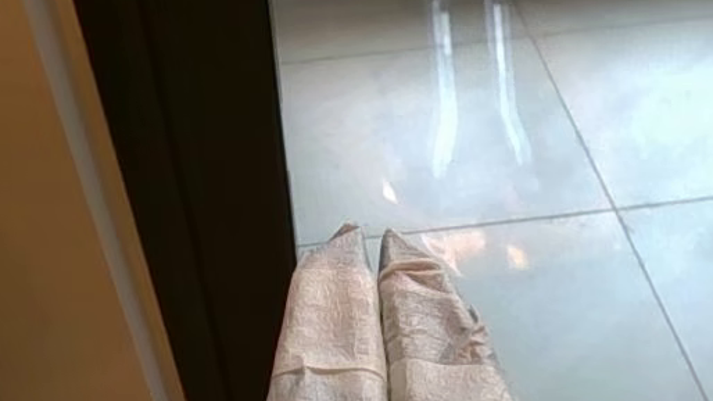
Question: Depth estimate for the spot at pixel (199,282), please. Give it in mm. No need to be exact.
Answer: The spot at pixel (199,282) has a depth from the camera of 662 mm.

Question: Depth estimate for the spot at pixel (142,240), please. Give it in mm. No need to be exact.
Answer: The camera sees the spot at pixel (142,240) at a depth of 622 mm.

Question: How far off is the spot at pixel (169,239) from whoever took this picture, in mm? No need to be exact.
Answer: The spot at pixel (169,239) is at a depth of 629 mm.

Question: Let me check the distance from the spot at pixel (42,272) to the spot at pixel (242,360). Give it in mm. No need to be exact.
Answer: The direct distance between the spot at pixel (42,272) and the spot at pixel (242,360) works out to 246 mm.

